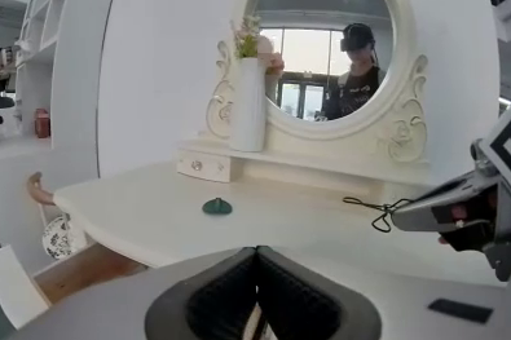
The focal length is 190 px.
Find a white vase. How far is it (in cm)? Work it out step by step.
Location: (247, 135)
Edge pixels: (246, 151), (252, 58)
Size in the image = √((252 − 246)² + (151 − 58)²) = 93 px
Physical size ≈ 23.7 cm
Distance from the camera = focal length × physical size ÷ size in the image = 190 × 23.7 ÷ 93 = 48.4 cm
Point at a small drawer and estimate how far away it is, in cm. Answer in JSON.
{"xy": [198, 164], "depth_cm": 51.8}
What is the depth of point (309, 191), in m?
0.508
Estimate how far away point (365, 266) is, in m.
0.229
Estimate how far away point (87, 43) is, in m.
0.697
